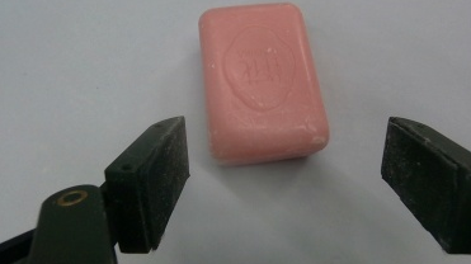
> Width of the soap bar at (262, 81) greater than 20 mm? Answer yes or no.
yes
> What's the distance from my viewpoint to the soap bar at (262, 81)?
11.9 cm
